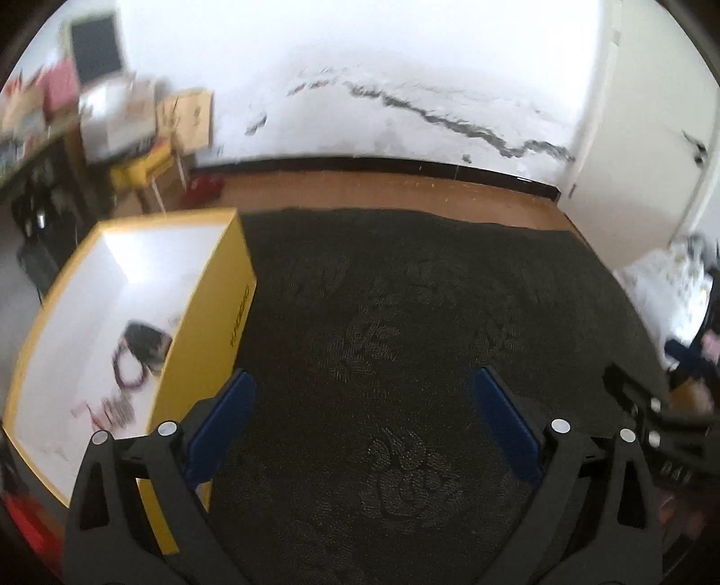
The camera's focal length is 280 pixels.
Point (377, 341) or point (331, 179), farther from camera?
Between point (331, 179) and point (377, 341), the one that lies farther from the camera is point (331, 179).
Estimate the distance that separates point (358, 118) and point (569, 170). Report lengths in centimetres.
The vector from point (358, 118) to point (569, 170) has a length of 139 centimetres.
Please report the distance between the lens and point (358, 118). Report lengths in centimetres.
The depth of point (358, 118) is 124 centimetres.
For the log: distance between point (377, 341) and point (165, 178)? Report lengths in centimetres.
Taking depth into account, point (377, 341) and point (165, 178) are 136 centimetres apart.
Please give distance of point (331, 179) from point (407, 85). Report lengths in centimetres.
The real-world distance between point (331, 179) and point (407, 85) is approximately 66 centimetres.
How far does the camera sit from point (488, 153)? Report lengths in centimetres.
Seen from the camera, point (488, 153) lies at a depth of 136 centimetres.
